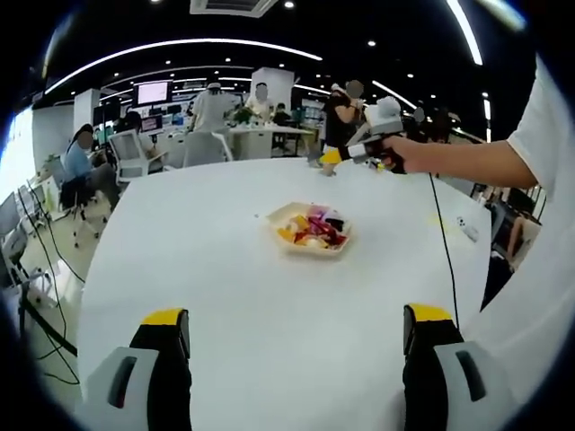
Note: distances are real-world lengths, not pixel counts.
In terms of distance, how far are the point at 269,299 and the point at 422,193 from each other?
105.5cm

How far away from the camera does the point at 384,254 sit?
1.406 feet

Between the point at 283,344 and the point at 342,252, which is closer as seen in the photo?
the point at 283,344

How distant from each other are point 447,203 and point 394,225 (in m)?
0.692

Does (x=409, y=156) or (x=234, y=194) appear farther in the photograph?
(x=234, y=194)

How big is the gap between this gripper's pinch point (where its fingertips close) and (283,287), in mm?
213

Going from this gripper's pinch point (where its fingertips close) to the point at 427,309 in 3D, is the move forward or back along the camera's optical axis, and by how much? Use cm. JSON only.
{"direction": "back", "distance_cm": 4.2}

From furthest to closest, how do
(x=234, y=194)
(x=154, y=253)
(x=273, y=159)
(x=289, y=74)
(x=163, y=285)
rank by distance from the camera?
(x=289, y=74), (x=273, y=159), (x=234, y=194), (x=154, y=253), (x=163, y=285)

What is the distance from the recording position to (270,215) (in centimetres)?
47.6

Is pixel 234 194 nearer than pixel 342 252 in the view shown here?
No

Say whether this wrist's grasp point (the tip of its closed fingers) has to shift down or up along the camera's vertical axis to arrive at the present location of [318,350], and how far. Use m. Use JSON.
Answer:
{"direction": "down", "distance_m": 0.137}

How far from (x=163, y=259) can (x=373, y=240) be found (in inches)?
20.25

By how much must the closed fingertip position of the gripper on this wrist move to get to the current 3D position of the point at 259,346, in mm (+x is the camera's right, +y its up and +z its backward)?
(-45, -128, -102)

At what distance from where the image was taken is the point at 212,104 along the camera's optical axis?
169.0 centimetres

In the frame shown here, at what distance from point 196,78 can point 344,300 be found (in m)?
6.870

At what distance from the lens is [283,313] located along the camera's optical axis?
0.279 meters

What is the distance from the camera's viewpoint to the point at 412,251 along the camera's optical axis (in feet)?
1.461

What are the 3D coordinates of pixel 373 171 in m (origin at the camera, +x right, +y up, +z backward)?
(0.536, 0.330, -1.157)

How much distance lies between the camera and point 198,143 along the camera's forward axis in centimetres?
128.0

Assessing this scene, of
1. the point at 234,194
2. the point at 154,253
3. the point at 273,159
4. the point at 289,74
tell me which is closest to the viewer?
the point at 154,253

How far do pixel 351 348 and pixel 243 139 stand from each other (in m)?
3.036

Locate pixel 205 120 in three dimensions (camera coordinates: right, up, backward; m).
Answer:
(-0.956, 1.095, -1.721)

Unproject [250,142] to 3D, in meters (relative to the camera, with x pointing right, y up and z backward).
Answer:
(-0.636, 1.176, -2.641)

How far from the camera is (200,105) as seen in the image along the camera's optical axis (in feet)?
5.364

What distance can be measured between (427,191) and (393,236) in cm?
76.9

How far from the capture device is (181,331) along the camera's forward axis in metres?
0.073

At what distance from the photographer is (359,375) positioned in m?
0.189
